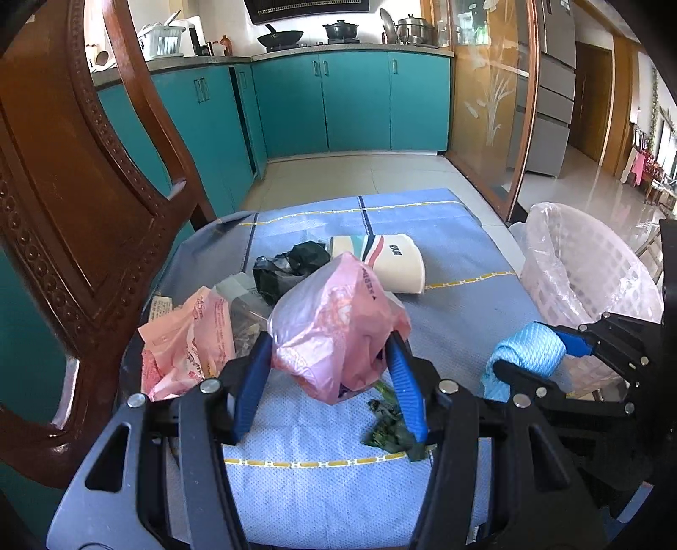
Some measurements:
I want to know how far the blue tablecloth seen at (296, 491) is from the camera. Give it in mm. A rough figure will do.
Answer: 134 mm
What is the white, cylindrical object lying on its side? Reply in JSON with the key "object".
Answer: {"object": "paper cup"}
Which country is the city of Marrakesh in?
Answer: Morocco
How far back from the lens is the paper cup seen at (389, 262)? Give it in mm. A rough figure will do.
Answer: 232 mm
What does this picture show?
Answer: A gripper holds a crumpled plastic bag over a cloth-covered surface strewn with litter, with a kitchen in the background.
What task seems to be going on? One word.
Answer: Cleaning
